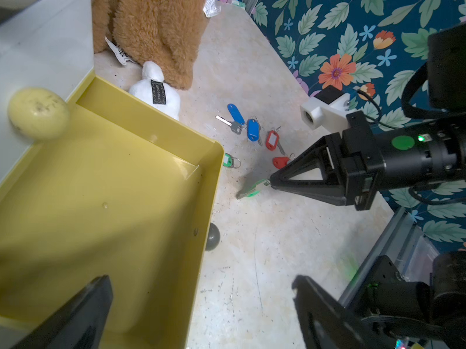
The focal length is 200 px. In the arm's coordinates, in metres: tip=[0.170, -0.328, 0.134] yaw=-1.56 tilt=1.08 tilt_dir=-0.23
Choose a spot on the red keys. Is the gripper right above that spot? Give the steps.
Red keys: pixel (271, 140)
Where the gripper would land: (154, 296)
Error right in the picture ≈ 0.195 m
Error up in the picture ≈ 0.253 m
Picture right, in the arm's axes = (cos(yaw), sin(yaw)) = (cos(-1.56), sin(-1.56)) = (0.011, -1.000)
Picture up, in the arm's axes = (-sin(yaw), cos(yaw)) = (1.000, 0.011)
Move = error right × picture right + error up × picture up = 0.195 × (0.011, -1.000) + 0.253 × (1.000, 0.011) = (0.255, -0.192) m
Target = tip + move = (0.170, -0.328) + (0.255, -0.192) = (0.425, -0.520) m
Distance to move = √(0.255² + (-0.192)²) = 0.319 m
Lined up (within 0.02 m)? 0.319 ≥ 0.02, so no
